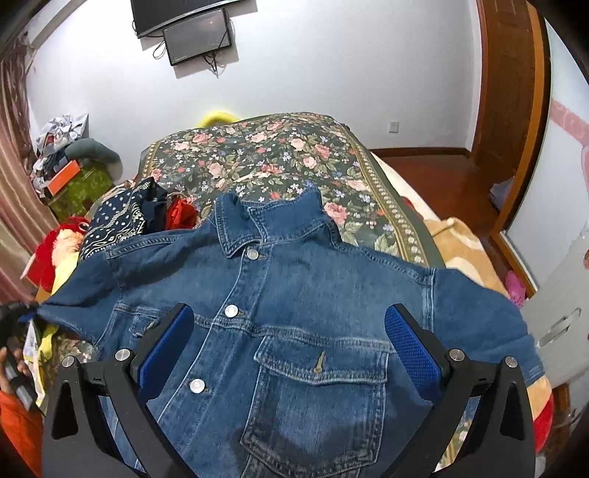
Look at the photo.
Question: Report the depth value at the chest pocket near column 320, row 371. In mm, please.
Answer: approximately 181 millimetres

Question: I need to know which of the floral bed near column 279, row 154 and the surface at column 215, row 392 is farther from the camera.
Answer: the floral bed near column 279, row 154

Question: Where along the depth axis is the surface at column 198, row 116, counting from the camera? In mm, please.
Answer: approximately 1224 millimetres

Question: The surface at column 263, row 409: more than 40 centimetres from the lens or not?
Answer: nope

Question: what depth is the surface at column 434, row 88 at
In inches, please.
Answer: approximately 44.2 inches

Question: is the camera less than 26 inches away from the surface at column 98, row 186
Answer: nope

